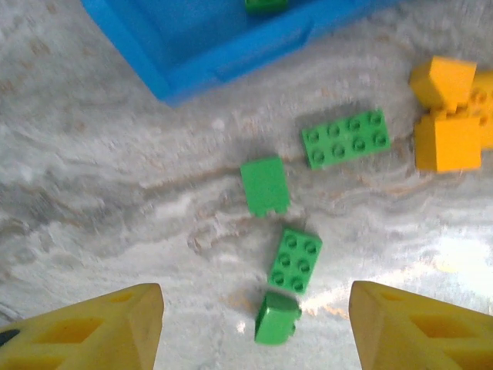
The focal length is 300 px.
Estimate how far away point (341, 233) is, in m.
0.259
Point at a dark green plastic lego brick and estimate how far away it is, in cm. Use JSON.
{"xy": [341, 140], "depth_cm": 23.3}
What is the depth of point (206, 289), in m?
0.270
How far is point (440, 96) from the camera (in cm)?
21.8
